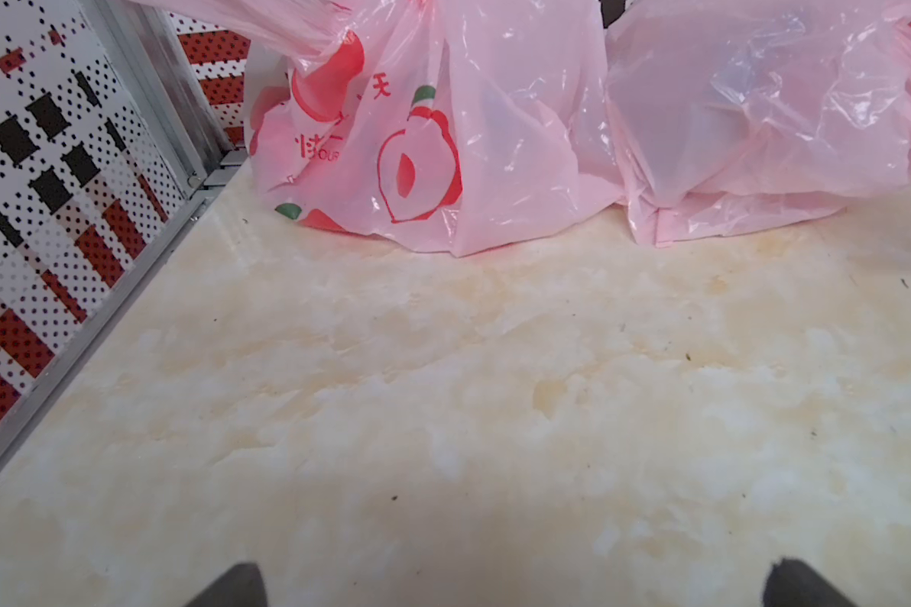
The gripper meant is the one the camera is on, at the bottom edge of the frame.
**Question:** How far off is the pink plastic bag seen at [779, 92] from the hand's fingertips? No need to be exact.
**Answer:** About 23 cm.

